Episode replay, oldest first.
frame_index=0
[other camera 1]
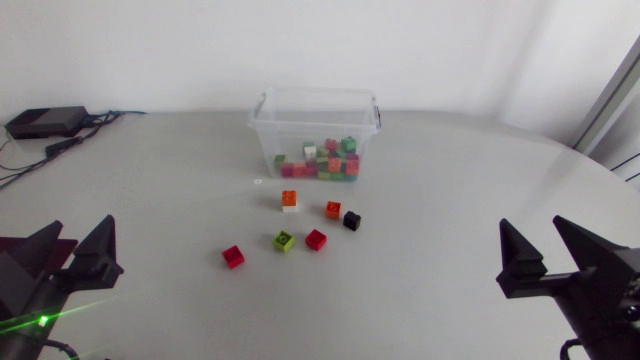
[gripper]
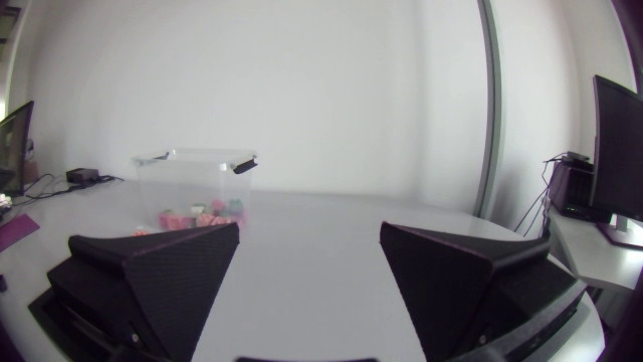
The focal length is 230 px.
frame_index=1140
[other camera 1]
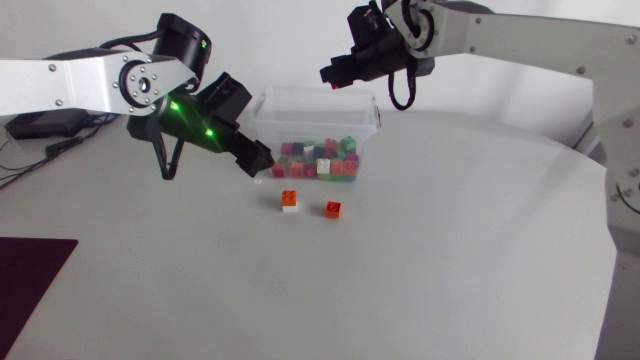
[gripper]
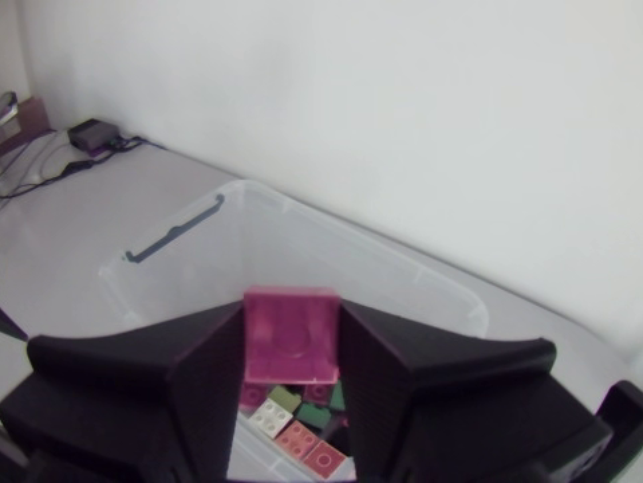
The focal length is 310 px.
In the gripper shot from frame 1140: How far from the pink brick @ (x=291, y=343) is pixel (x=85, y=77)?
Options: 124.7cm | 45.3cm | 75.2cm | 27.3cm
124.7cm
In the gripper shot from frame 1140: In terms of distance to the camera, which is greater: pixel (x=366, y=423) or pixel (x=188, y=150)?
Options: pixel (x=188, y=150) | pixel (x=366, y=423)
pixel (x=188, y=150)
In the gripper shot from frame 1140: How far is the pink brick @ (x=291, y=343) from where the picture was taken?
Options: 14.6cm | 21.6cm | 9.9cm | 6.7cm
9.9cm
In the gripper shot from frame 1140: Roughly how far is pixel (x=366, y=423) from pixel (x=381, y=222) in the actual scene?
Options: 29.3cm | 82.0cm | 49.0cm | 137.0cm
49.0cm
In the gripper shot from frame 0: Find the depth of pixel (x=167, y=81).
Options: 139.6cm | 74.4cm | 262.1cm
74.4cm
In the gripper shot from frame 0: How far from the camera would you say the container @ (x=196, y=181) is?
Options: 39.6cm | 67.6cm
39.6cm
